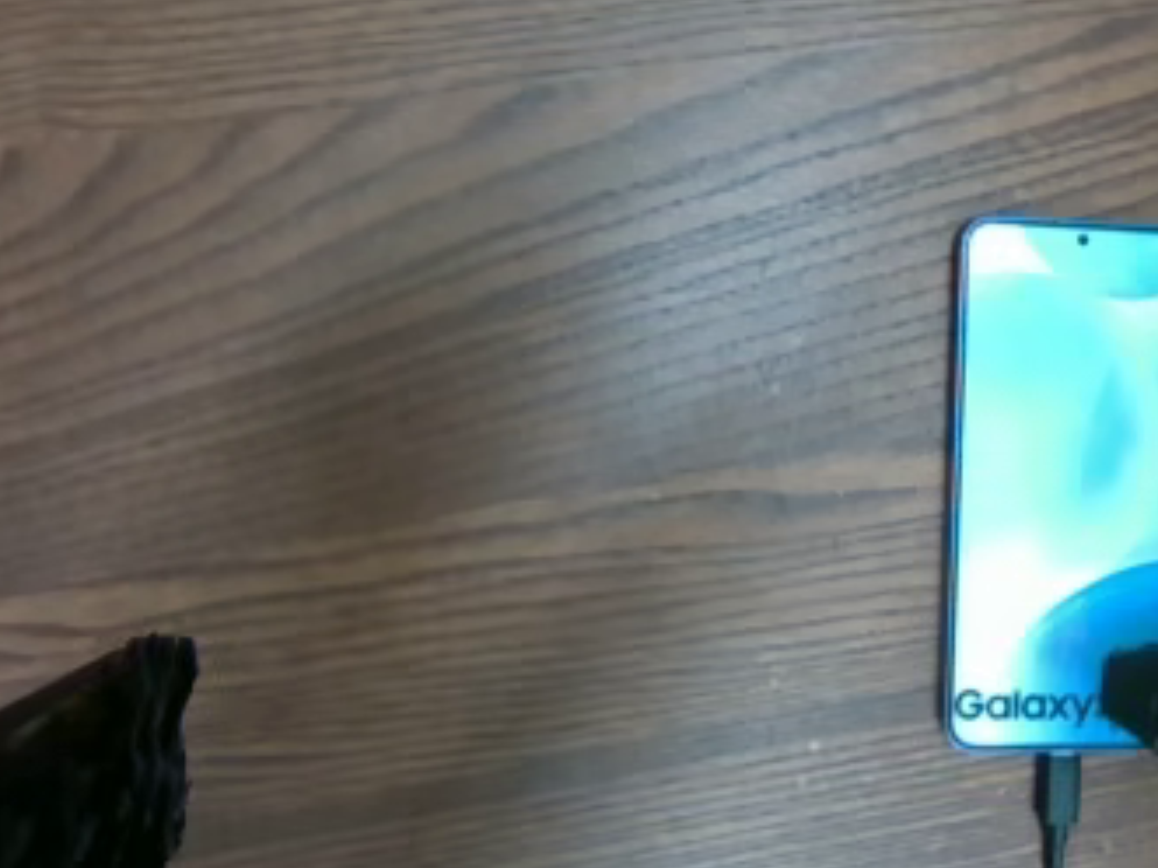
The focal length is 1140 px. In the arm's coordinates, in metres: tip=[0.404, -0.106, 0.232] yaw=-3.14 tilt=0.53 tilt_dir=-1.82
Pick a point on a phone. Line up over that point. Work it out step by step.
Phone: at (1075, 292)
Going straight down, the gripper lands at: (621, 479)
Offset right in the image: about 0.133 m
Offset up in the image: about 0.057 m
Image right, in the arm's axes = (cos(yaw), sin(yaw)) = (cos(-3.14), sin(-3.14)) = (-1.000, -0.002)
Image up, in the arm's axes = (-sin(yaw), cos(yaw)) = (0.002, -1.000)
Move = offset right * image right + offset up * image up = 0.133 * (-1.000, -0.002) + 0.057 * (0.002, -1.000) = (-0.133, -0.057) m
Target = tip + move = (0.404, -0.106) + (-0.133, -0.057) = (0.271, -0.163) m
Length of the move = sqrt((-0.133)^2 + (-0.057)^2) = 0.145 m
Lined up already (within 0.02 m)? 0.145 >= 0.02, so no
